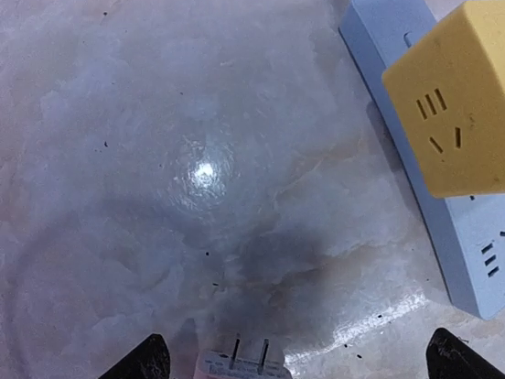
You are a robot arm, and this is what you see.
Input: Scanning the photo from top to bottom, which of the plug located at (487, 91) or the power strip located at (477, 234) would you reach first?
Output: the plug
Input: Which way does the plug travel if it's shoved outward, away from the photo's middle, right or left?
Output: right
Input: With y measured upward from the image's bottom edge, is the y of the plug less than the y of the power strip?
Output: no
